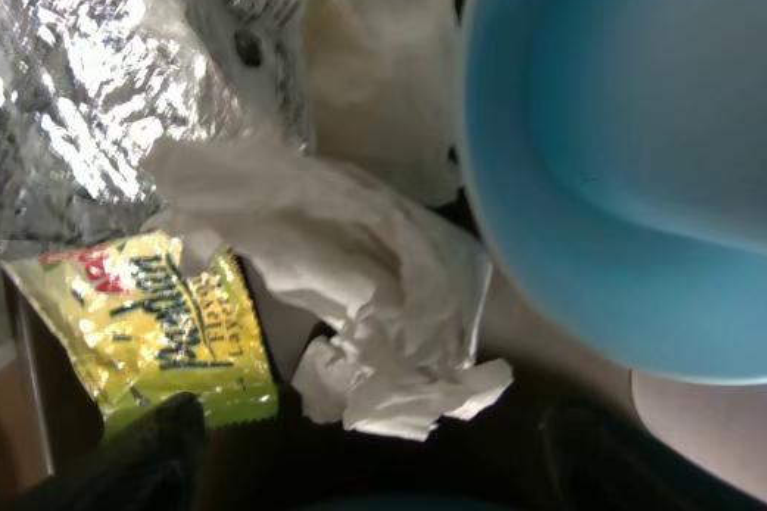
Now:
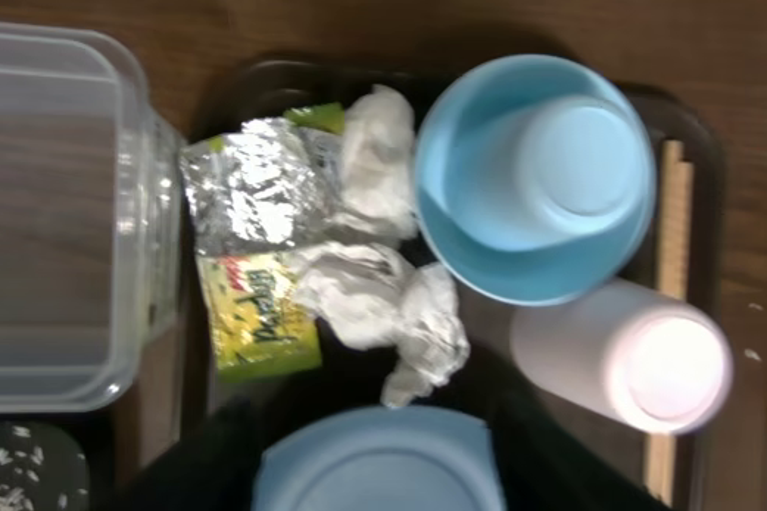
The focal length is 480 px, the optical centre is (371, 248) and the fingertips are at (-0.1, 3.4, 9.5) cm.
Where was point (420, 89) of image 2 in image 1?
out of view
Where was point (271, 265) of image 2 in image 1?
[168, 247]
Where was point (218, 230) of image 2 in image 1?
[41, 190]
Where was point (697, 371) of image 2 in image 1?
out of view
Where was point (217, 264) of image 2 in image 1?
[51, 261]
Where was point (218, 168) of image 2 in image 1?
out of view
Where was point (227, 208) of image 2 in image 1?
[52, 140]
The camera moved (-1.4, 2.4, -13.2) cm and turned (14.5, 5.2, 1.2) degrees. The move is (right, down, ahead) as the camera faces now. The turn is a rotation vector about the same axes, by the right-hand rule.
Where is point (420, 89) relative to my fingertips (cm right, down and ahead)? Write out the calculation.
Same point in image 1: out of view, so can't triangulate
Estimated depth ≈ 27.0 cm
Right of the camera = (x - centre x) * depth / focal length = (420 - 371) * 27.0 / 480 = 2.8 cm
Down from the camera = (y - centre y) * depth / focal length = (89 - 248) * 27.0 / 480 = -8.9 cm
From the fingertips = (right, down, depth) - fingertips = (2.8, -8.9, 27.0) - (-0.1, 3.4, 9.5) = (2.9, -12.3, 17.5) cm
If I closed now, would that point be between the fingertips? no
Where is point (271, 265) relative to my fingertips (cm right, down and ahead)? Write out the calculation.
Same point in image 1: (168, 247)
Lens distortion: small
Corrected for the turn = (168, 247) rotated by (-14.5, -5.2, -1.2) degrees = (107, 379)
Parallax in x = 107 - 271 = -164 px
Pixels from centre = 107 - 371 = -264 px
Depth = (focal length * move right - pixels from centre * move ahead) / parallax = (480 * (-1.4) - (-264) * (-13.2)) / (-164) = (-672 - 3484.8) / (-164) = -4156.8 / (-164) = 25.3 cm
Right of the camera = (x - centre x) * depth / focal length = (271 - 371) * 25.3 / 480 = -5.3 cm
Down from the camera = (y - centre y) * depth / focal length = (265 - 248) * 25.3 / 480 = 0.9 cm
From the fingertips = (right, down, depth) - fingertips = (-5.3, 0.9, 25.3) - (-0.1, 3.4, 9.5) = (-5.2, -2.5, 15.8) cm
If I closed now, would that point be between the fingertips? no
